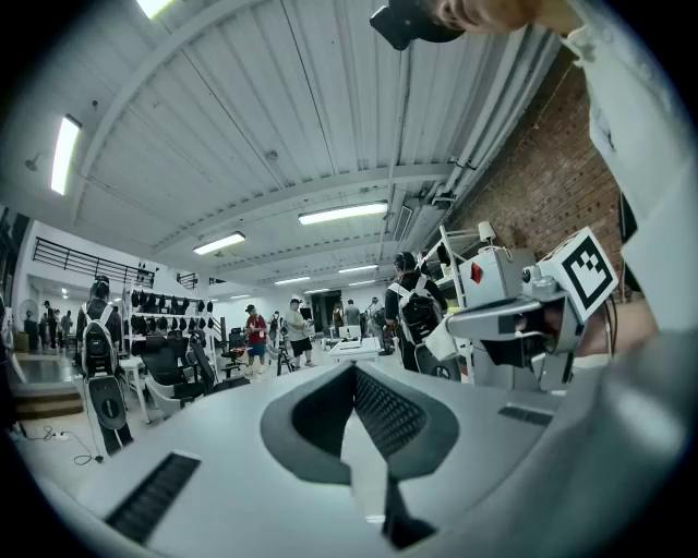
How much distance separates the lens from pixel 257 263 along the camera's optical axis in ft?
12.954

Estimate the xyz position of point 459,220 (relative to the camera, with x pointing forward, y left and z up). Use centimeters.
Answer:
(218.1, -171.4, 92.4)

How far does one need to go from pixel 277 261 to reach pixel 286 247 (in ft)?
1.745

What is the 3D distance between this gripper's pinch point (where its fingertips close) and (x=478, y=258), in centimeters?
155.7

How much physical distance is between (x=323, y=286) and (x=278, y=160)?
3802 millimetres

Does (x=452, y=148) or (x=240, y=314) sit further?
(x=240, y=314)

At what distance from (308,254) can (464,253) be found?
3183 mm

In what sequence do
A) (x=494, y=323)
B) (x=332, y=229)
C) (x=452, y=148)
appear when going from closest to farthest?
(x=494, y=323)
(x=452, y=148)
(x=332, y=229)

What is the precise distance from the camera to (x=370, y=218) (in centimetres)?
299.0

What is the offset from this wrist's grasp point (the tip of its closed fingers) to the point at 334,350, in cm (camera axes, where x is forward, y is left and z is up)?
(177.5, 18.7, -79.8)

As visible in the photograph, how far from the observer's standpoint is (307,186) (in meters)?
1.885

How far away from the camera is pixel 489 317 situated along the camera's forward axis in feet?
0.465

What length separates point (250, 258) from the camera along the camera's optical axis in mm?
3964

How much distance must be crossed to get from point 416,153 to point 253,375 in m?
5.012

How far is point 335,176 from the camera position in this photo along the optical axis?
185.7 centimetres

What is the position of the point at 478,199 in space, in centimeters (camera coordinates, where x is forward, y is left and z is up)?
(165.1, -164.8, 102.6)

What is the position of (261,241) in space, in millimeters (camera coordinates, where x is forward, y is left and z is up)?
(3231, 1888, 834)

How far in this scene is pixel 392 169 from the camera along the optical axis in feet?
5.201

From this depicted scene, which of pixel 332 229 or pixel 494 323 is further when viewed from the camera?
pixel 332 229

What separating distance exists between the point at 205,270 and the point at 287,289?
2533 mm

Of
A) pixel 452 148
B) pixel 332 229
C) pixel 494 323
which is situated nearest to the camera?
pixel 494 323

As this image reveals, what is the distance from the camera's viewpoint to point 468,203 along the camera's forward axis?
186.6 cm

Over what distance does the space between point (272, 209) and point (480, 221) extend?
296.7cm

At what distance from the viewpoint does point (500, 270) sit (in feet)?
3.222

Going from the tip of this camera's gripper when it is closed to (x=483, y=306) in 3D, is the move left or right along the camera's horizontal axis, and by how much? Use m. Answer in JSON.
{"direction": "right", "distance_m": 0.166}

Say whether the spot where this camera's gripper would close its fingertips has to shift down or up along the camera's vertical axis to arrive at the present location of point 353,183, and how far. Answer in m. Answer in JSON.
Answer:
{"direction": "up", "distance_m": 1.223}

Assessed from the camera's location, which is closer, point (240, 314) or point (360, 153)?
point (360, 153)
